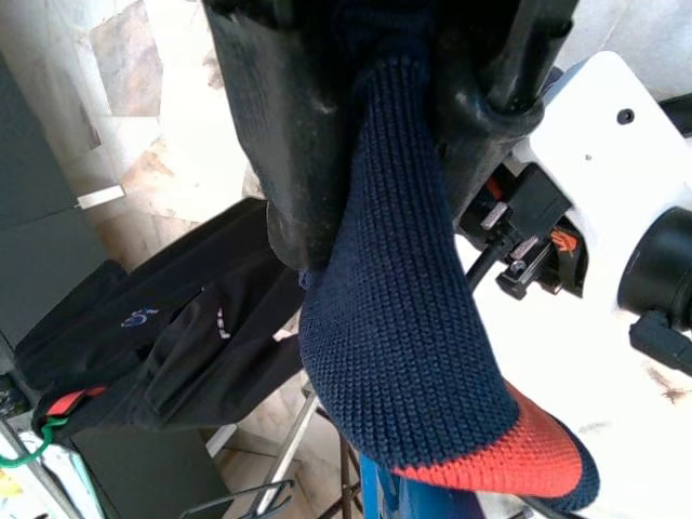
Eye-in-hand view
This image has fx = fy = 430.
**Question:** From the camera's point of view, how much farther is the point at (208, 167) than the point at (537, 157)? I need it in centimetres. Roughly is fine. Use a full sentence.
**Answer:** Taking the point at (537, 157) as the reference, the point at (208, 167) is farther away by 103 cm.

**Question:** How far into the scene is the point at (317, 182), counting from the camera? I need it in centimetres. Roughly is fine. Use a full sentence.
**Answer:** From the lens, the point at (317, 182) is about 6 cm away.

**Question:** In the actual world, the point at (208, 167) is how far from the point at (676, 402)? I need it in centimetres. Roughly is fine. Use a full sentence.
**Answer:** Measured in 3D, the distance from the point at (208, 167) to the point at (676, 402) is 124 cm.

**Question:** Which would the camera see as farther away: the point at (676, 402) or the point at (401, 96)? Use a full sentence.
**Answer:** In terms of distance to the camera, between the point at (676, 402) and the point at (401, 96) the larger belongs to the point at (676, 402).

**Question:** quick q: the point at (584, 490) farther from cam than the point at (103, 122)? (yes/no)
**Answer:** no

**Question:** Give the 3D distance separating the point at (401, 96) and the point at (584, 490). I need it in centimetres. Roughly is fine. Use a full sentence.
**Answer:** The direct distance between the point at (401, 96) and the point at (584, 490) works out to 8 cm.

